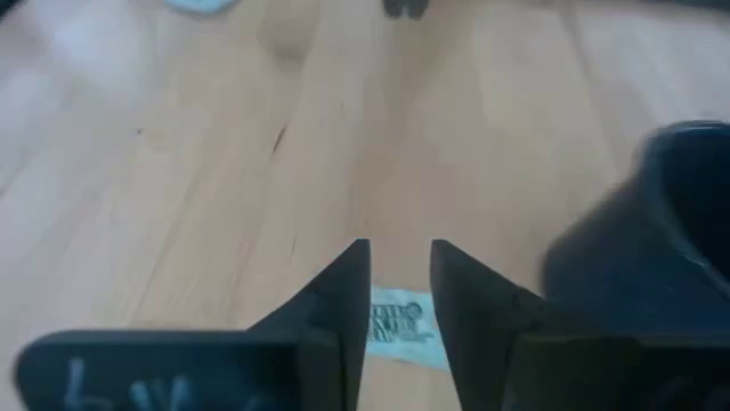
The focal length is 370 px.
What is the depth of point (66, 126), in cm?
23.1
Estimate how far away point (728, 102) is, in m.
0.332
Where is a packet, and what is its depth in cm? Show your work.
Position in the image: (399, 321)
Edges: (406, 361), (414, 292)
Size in the image = √((414 − 406)² + (361 − 292)²) = 69 px
Real size ≈ 3.5 cm
Distance from the camera = focal length × real size / size in the image = 370 × 3.5 / 69 = 18.8 cm
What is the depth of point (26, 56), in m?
0.261
